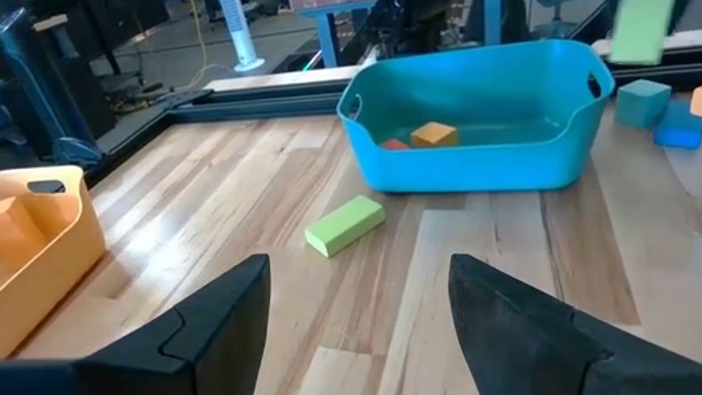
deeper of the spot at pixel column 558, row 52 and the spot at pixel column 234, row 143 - The spot at pixel column 234, row 143
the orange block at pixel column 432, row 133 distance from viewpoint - 0.407 m
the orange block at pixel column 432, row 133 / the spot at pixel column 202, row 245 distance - 0.232 m
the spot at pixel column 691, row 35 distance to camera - 0.561 m
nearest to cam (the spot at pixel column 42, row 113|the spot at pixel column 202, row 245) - The spot at pixel column 202, row 245
